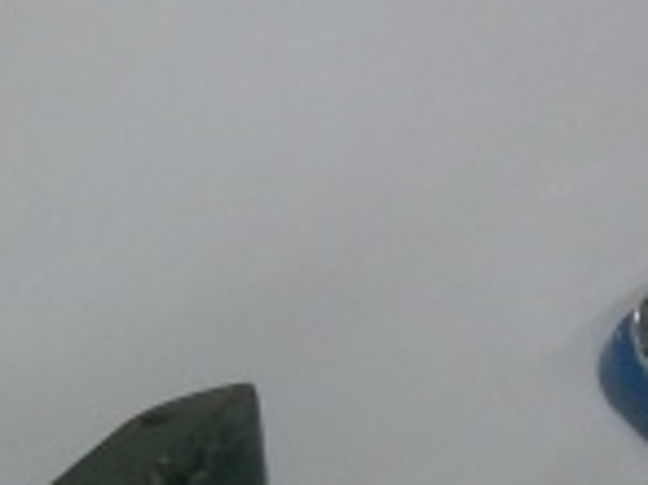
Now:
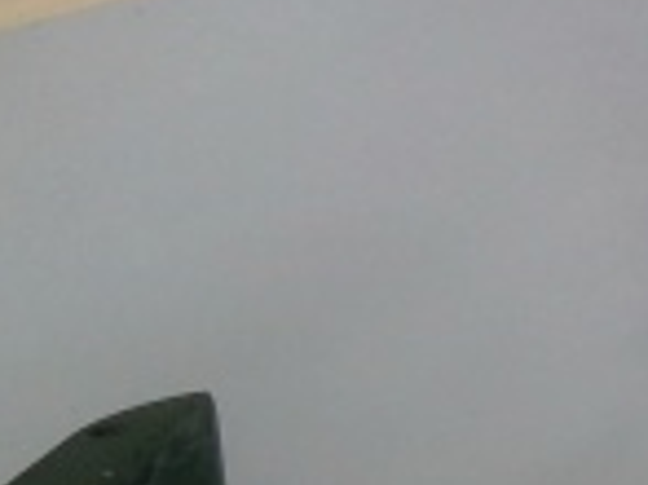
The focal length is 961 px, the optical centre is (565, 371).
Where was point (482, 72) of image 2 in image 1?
[388, 61]
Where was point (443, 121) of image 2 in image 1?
[340, 120]
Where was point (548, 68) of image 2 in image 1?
[463, 53]
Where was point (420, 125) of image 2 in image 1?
[315, 127]
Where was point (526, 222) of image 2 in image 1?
[429, 235]
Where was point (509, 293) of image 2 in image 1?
[405, 320]
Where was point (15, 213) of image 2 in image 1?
out of view
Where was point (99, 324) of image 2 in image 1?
out of view
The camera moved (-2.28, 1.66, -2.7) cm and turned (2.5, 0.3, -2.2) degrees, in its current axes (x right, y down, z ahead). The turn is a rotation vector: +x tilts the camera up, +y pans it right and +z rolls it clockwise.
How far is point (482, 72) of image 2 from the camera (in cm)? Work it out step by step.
Match in image 1: (388, 61)
Lens distortion: small
With the camera's turn undone = (388, 61) rotated by (-2.5, -0.3, 2.2) degrees = (396, 100)
Parallax in x = 396 − 482 = -86 px
Pixels from centre = 396 − 565 = -169 px
Depth = (focal length × move right − pixels from centre × move ahead) / parallax = (961 × (-2.28) − (-169) × (-2.7)) / (-86) = (-2191.08 − 456.3) / (-86) = -2647.38 / (-86) = 30.8 cm
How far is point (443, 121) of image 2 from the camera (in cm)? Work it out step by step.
Match in image 1: (340, 120)
Lens distortion: small
With the camera's turn undone = (340, 120) rotated by (-2.5, -0.3, 2.2) degrees = (346, 156)
Parallax in x = 346 − 443 = -97 px
Pixels from centre = 346 − 565 = -219 px
Depth = (focal length × move right − pixels from centre × move ahead) / parallax = (961 × (-2.28) − (-219) × (-2.7)) / (-97) = (-2191.08 − 591.3) / (-97) = -2782.38 / (-97) = 28.7 cm
